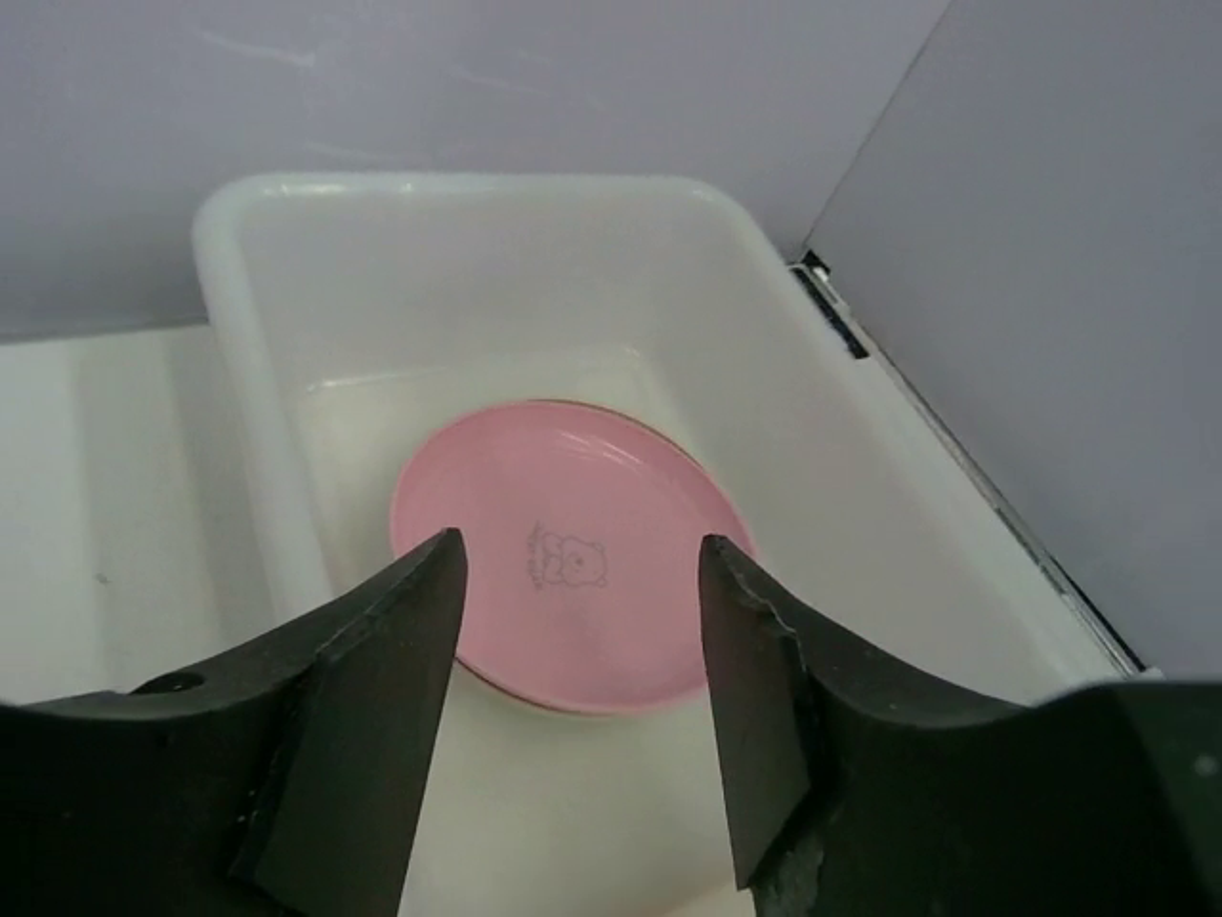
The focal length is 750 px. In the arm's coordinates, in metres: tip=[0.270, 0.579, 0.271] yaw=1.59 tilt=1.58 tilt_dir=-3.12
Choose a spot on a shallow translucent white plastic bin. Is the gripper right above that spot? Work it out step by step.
Shallow translucent white plastic bin: pixel (384, 306)
Spot straight below the gripper: (435, 842)
Gap right in the picture ≈ -0.079 m
Gap up in the picture ≈ 0.264 m
Picture right, in the arm's axes = (cos(yaw), sin(yaw)) = (cos(1.59), sin(1.59)) = (-0.019, 1.000)
Picture up, in the arm's axes = (-sin(yaw), cos(yaw)) = (-1.000, -0.019)
Move = gap right × picture right + gap up × picture up = -0.079 × (-0.019, 1.000) + 0.264 × (-1.000, -0.019) = (-0.262, -0.084) m
Target = tip + move = (0.270, 0.579) + (-0.262, -0.084) = (0.008, 0.495) m
Distance to move = √((-0.262)² + (-0.084)²) = 0.275 m
Lined up (within 0.02 m)? 0.275 ≥ 0.02, so no
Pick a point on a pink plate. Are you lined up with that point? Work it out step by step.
Pink plate: pixel (583, 514)
Spot straight below the gripper: (435, 842)
Gap right in the picture ≈ 0.053 m
Gap up in the picture ≈ 0.172 m
Picture right, in the arm's axes = (cos(yaw), sin(yaw)) = (cos(1.59), sin(1.59)) = (-0.019, 1.000)
Picture up, in the arm's axes = (-sin(yaw), cos(yaw)) = (-1.000, -0.019)
Move = gap right × picture right + gap up × picture up = 0.053 × (-0.019, 1.000) + 0.172 × (-1.000, -0.019) = (-0.173, 0.050) m
Target = tip + move = (0.270, 0.579) + (-0.173, 0.050) = (0.097, 0.629) m
Distance to move = √((-0.173)² + 0.050²) = 0.180 m
Lined up (within 0.02 m)? 0.180 ≥ 0.02, so no
